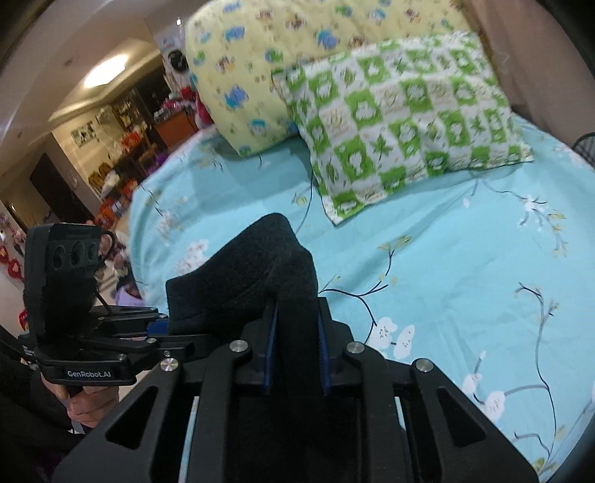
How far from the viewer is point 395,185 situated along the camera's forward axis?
0.856 feet

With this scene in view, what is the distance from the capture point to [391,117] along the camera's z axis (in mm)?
223

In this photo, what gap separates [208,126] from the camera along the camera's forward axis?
14.75 inches

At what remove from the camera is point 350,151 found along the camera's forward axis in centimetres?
24.5

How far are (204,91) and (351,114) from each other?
0.22 metres

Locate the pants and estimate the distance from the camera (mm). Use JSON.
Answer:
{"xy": [253, 268], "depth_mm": 142}

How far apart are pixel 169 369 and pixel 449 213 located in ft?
0.91

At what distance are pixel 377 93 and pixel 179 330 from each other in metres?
0.31

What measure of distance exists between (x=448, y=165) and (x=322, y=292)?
0.760 feet

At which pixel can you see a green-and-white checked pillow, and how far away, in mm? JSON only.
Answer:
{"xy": [402, 115], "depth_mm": 219}

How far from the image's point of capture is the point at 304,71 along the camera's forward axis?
250 mm

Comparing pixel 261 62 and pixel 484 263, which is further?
pixel 261 62

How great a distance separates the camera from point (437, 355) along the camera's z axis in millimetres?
146

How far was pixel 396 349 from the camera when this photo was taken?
0.16 m

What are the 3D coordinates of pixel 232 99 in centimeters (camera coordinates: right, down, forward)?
(-9.2, -21.5, 28.0)

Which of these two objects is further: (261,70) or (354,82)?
(261,70)

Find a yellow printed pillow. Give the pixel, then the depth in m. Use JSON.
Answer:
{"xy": [260, 67], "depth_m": 0.258}

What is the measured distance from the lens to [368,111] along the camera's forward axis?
0.23 m

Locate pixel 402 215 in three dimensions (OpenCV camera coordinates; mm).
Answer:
(121, -32, 236)

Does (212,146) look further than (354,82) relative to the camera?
Yes
